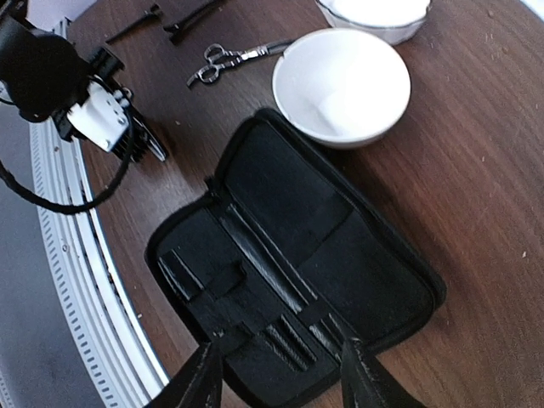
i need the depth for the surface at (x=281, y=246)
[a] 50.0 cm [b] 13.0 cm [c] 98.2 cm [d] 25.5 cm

d

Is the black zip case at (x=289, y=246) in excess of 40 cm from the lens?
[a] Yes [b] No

b

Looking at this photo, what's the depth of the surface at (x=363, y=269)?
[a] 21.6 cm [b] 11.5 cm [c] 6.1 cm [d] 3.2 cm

a

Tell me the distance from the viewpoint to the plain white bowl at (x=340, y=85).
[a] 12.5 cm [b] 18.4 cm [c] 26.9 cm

c

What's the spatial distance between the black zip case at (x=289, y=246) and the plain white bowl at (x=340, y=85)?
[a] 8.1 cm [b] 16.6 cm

b

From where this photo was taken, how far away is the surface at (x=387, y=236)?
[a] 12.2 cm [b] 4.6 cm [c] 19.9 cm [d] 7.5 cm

c

